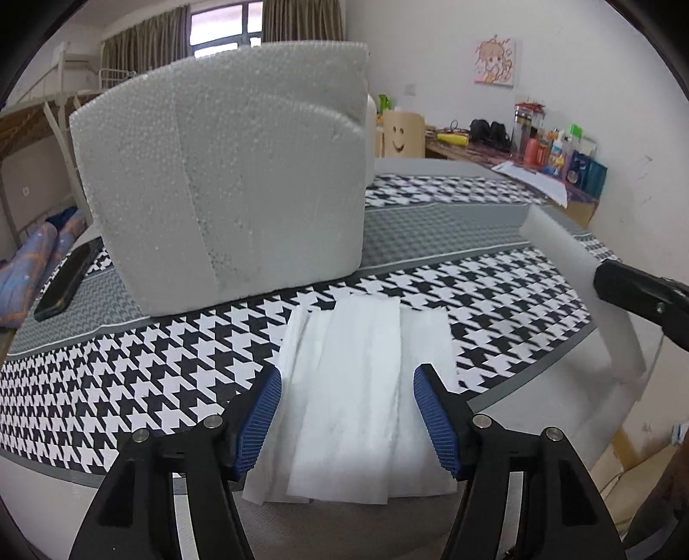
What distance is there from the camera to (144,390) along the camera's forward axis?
0.12 m

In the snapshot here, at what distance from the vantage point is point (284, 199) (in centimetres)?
14.1

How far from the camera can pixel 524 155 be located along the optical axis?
0.78 metres

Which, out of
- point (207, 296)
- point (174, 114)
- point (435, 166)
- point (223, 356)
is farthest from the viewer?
point (435, 166)

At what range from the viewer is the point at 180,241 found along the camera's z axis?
0.436ft

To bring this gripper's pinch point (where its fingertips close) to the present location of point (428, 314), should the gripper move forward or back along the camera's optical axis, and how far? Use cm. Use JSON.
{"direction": "forward", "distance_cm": 3.3}

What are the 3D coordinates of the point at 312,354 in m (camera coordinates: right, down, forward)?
(-0.019, 0.030, 0.144)

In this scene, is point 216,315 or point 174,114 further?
point 216,315

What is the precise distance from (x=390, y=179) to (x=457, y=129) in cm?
113.3

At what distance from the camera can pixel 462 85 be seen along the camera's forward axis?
1.07 m

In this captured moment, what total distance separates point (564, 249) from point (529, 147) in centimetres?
107.0

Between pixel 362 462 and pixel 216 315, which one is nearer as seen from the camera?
pixel 362 462

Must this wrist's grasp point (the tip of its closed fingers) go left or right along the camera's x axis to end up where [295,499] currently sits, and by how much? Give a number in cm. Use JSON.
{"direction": "left", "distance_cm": 2.2}

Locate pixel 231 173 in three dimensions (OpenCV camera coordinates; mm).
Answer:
(-61, -67, 119)

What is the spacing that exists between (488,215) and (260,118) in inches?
12.22

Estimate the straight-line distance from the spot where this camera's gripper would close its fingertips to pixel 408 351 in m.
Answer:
0.04

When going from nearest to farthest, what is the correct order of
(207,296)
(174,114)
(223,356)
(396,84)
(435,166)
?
1. (174,114)
2. (223,356)
3. (207,296)
4. (435,166)
5. (396,84)

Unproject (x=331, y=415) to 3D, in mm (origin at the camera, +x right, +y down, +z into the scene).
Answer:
(-7, 53, 112)

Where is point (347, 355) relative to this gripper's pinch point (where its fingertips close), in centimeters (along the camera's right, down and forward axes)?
(0.1, -0.7, 0.3)

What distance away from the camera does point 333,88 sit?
10.6 centimetres

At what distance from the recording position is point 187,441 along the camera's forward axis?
0.202 feet

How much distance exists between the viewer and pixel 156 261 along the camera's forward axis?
5.29 inches

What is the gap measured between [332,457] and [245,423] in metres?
0.04

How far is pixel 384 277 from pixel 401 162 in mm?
398

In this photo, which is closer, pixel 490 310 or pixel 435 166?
pixel 490 310

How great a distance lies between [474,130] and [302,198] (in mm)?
1240

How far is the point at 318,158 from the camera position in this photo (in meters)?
0.13
